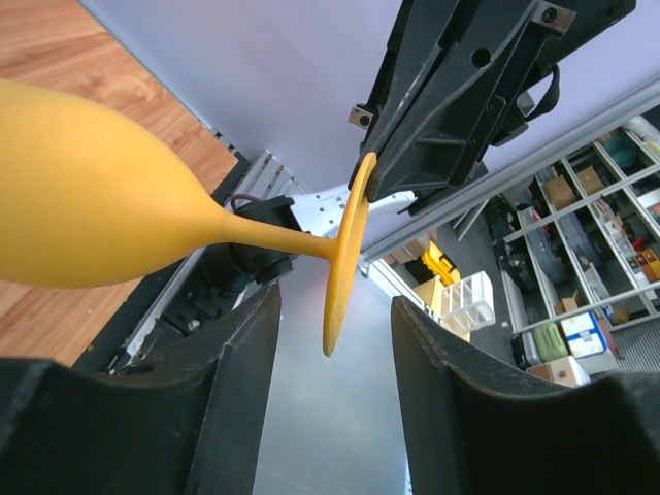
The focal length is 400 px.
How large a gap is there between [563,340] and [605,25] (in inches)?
166.63

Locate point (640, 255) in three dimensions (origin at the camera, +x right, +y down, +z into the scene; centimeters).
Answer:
(293.1, 3.9, 382.8)

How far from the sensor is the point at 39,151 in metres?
0.124

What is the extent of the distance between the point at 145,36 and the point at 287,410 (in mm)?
631

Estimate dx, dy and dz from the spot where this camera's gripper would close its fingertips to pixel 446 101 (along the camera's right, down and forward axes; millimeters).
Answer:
(46, -80, 16)

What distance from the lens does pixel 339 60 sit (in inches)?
25.04

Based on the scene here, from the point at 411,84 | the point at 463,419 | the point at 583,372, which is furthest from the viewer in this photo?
the point at 583,372

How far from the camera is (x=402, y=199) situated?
1.788ft

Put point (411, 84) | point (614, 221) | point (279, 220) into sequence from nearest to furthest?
point (411, 84), point (279, 220), point (614, 221)

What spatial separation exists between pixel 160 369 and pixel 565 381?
4146 millimetres

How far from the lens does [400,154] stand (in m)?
0.158

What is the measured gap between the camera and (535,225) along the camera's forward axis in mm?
4687

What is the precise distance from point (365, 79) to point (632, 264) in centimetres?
427.9

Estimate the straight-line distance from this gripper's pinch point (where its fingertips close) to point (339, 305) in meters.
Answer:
0.018

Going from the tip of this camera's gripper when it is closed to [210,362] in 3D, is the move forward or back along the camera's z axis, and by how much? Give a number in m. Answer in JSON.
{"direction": "back", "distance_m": 0.069}

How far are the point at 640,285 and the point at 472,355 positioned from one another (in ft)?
14.942

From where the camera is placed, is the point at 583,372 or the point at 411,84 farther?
the point at 583,372

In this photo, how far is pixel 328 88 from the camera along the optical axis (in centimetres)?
66.7

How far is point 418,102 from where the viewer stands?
16.5 centimetres

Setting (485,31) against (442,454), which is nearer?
(442,454)

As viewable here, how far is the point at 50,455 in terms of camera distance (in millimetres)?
37

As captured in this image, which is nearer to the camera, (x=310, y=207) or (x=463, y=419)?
(x=463, y=419)

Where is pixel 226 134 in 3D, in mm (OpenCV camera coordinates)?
(-204, -217, 746)

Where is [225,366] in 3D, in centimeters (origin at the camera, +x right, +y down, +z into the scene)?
(-2.3, 2.4, 8.2)

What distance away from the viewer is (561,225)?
449.1 cm

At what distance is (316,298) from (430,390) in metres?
0.582

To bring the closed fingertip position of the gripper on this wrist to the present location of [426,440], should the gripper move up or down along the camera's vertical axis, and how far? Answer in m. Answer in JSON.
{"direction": "down", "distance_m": 0.024}
